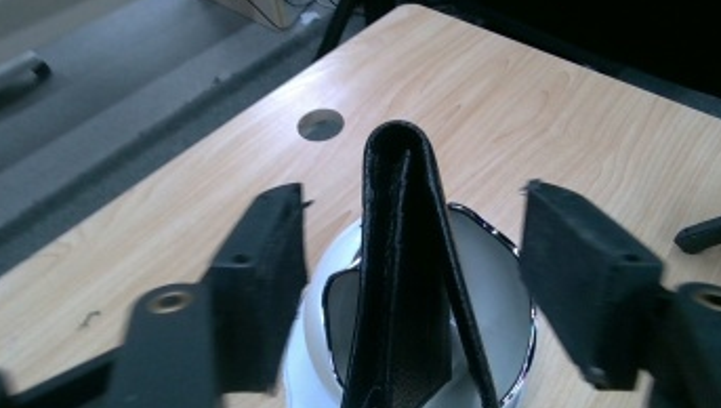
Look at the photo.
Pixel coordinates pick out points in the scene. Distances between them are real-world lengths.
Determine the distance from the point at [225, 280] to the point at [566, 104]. 47.2 centimetres
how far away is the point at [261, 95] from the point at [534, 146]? 116.7 centimetres
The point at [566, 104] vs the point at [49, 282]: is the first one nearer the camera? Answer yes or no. No
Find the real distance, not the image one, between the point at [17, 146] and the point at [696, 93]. 197.4 centimetres
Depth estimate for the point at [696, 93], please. 121.1 centimetres
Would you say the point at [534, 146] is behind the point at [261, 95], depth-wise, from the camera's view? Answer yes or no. No
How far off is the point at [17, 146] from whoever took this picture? 139.3 centimetres
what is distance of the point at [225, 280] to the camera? 7.1 centimetres
